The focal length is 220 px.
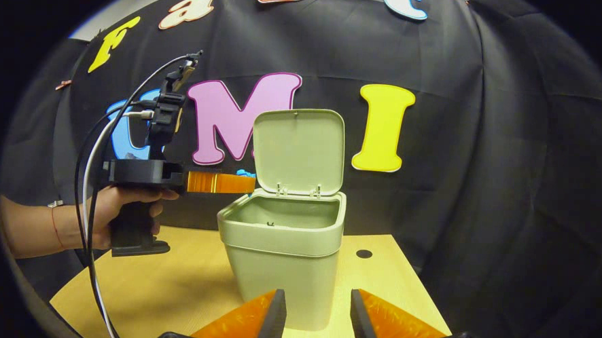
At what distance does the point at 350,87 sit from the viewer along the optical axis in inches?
21.68

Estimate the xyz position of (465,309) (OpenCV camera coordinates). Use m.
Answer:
(0.570, 0.531, 0.431)

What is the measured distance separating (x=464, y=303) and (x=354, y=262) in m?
0.468

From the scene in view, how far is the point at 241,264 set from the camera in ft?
1.035

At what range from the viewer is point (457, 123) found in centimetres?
53.9

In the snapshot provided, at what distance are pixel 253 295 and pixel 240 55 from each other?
2.266 ft

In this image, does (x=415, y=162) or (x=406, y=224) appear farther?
(x=406, y=224)

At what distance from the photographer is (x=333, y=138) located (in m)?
0.423

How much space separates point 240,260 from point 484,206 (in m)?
0.693

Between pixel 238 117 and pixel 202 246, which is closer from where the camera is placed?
pixel 238 117

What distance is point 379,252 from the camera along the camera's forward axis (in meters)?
0.641

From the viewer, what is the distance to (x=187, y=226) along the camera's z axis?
823 mm

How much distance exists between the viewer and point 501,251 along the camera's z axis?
39.4 cm

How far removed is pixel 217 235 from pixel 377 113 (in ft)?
2.448

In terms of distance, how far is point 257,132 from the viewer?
1.494 ft

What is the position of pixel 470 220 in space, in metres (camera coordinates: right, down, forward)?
(0.553, 0.170, 0.533)
